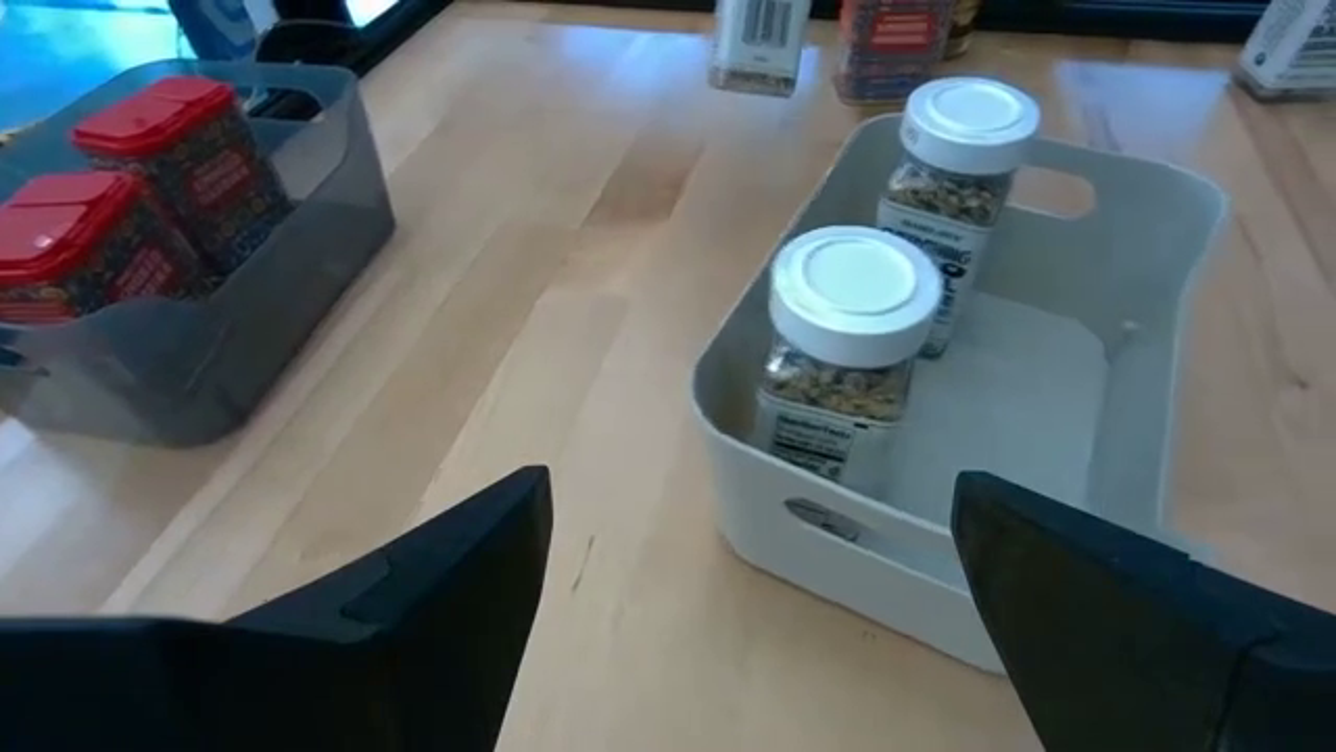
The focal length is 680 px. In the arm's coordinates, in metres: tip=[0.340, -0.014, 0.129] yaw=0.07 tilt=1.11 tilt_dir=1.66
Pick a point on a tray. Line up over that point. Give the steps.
Tray: pixel (155, 372)
Going straight down, the gripper lands at: (724, 749)
Gap right in the picture ≈ -0.214 m
Gap up in the picture ≈ 0.118 m
Picture right, in the arm's axes = (cos(yaw), sin(yaw)) = (cos(0.07), sin(0.07)) = (0.998, 0.070)
Picture up, in the arm's axes = (-sin(yaw), cos(yaw)) = (-0.070, 0.998)
Move = gap right · picture right + gap up · picture up = -0.214 · (0.998, 0.070) + 0.118 · (-0.070, 0.998) = (-0.222, 0.103) m
Goal = tip + move = (0.340, -0.014) + (-0.222, 0.103) = (0.118, 0.089) m
Length of the move = √((-0.222)² + 0.103²) = 0.245 m
Lined up before moving (within 0.02 m)? 0.245 ≥ 0.02, so no
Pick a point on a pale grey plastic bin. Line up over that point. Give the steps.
Pale grey plastic bin: pixel (1040, 406)
Going straight down, the gripper lands at: (724, 749)
Gap right in the picture ≈ 0.140 m
Gap up in the picture ≈ 0.128 m
Picture right, in the arm's axes = (cos(yaw), sin(yaw)) = (cos(0.07), sin(0.07)) = (0.998, 0.070)
Picture up, in the arm's axes = (-sin(yaw), cos(yaw)) = (-0.070, 0.998)
Move = gap right · picture right + gap up · picture up = 0.140 · (0.998, 0.070) + 0.128 · (-0.070, 0.998) = (0.131, 0.138) m
Goal = tip + move = (0.340, -0.014) + (0.131, 0.138) = (0.471, 0.124) m
Length of the move = √(0.131² + 0.138²) = 0.190 m
Lined up before moving (within 0.02 m)? 0.190 ≥ 0.02, so no
